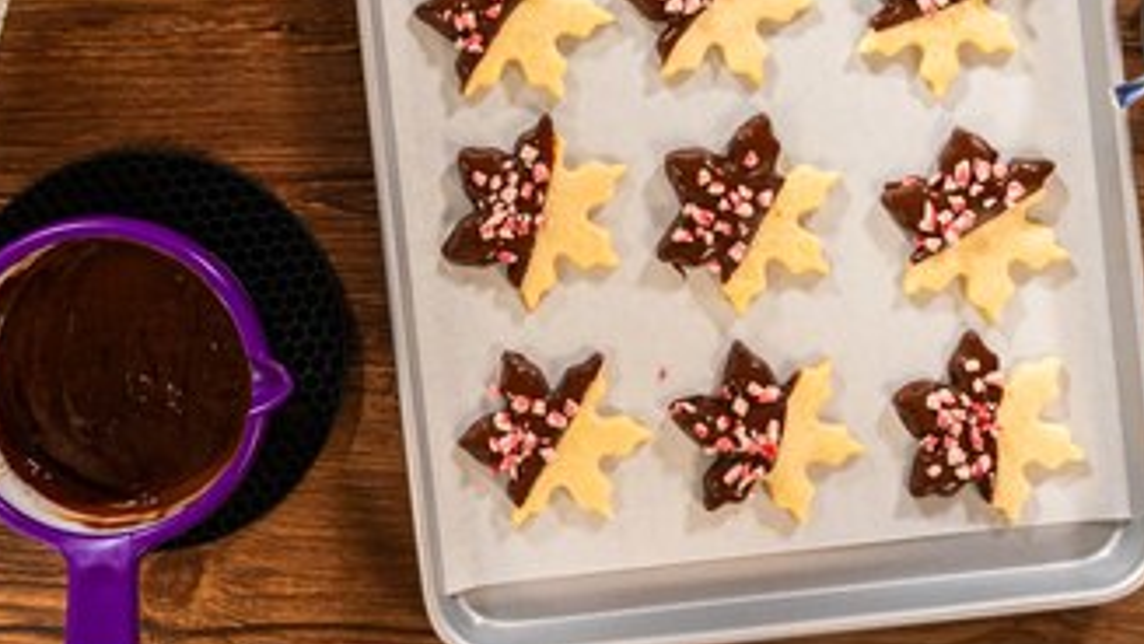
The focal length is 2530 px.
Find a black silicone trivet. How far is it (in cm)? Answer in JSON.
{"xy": [253, 264], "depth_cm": 107.8}
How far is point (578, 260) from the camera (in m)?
1.084
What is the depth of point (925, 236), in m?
1.082
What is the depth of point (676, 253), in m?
1.082
